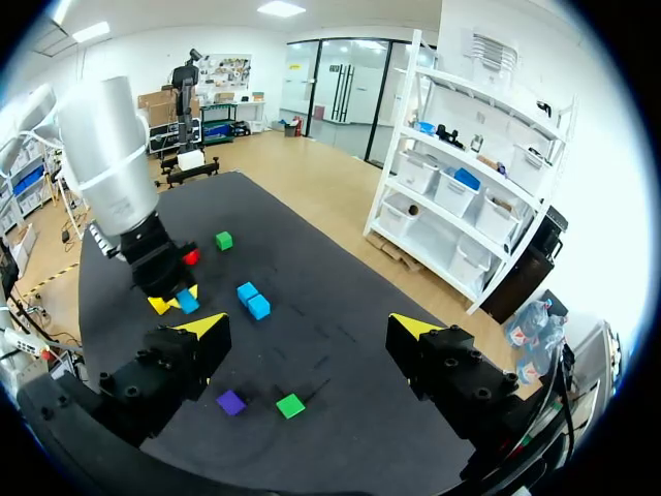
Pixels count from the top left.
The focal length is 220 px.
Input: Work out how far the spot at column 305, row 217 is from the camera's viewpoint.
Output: about 1.965 metres
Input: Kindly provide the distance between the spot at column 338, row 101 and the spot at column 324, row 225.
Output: about 2.684 metres
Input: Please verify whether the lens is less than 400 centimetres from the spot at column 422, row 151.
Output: yes
